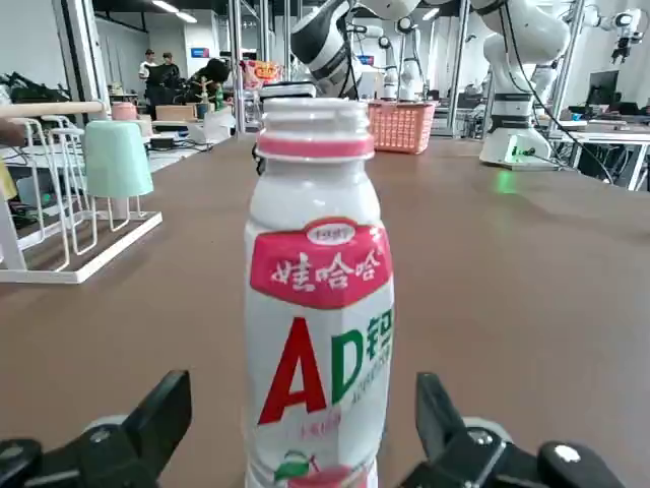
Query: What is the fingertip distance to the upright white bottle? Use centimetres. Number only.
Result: 4.1
